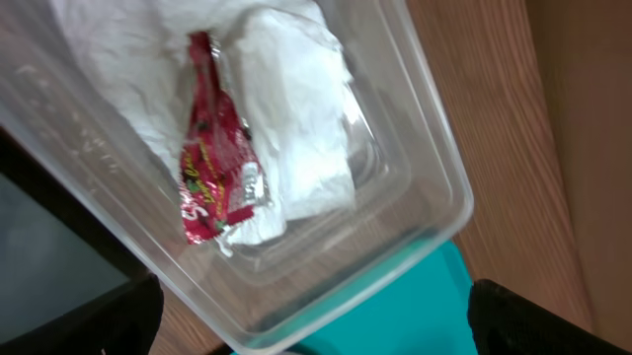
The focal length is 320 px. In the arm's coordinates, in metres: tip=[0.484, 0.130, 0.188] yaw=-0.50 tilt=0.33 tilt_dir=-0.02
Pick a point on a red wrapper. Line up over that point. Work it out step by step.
Red wrapper: pixel (220, 167)
Going straight down, the gripper lands at: (255, 166)
Offset right in the picture ≈ -0.023 m
Offset up in the picture ≈ 0.003 m
Picture right, in the arm's axes = (cos(yaw), sin(yaw)) = (cos(-0.50), sin(-0.50)) = (0.878, -0.479)
Picture up, in the arm's axes = (-sin(yaw), cos(yaw)) = (0.479, 0.878)
Move = offset right × picture right + offset up × picture up = -0.023 × (0.878, -0.479) + 0.003 × (0.479, 0.878) = (-0.019, 0.014) m
New position = tip + move = (0.484, 0.130) + (-0.019, 0.014) = (0.465, 0.144) m
Distance to move = √((-0.019)² + 0.014²) = 0.024 m
Lined up already (within 0.02 m)? 0.024 ≥ 0.02, so no
